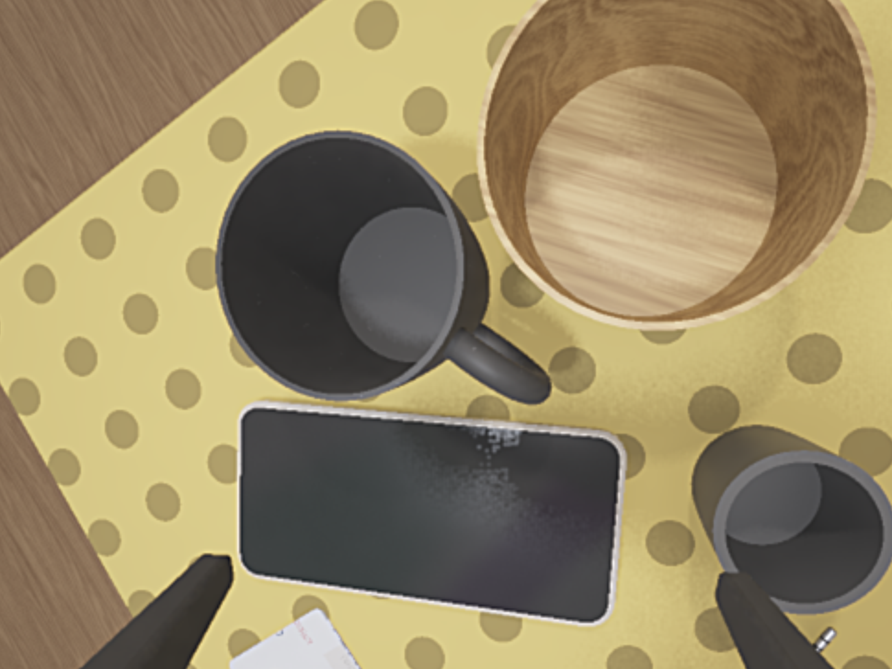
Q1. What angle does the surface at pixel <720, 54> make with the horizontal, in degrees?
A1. 87

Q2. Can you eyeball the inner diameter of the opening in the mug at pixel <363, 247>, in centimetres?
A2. 7

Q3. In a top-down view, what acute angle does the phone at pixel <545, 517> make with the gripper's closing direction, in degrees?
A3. 1

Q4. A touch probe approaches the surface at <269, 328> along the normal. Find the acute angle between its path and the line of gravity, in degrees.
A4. 87

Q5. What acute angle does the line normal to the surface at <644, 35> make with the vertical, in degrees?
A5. 87

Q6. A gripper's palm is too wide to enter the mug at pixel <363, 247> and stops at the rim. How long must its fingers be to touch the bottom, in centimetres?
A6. 6

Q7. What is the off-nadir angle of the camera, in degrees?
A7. 15

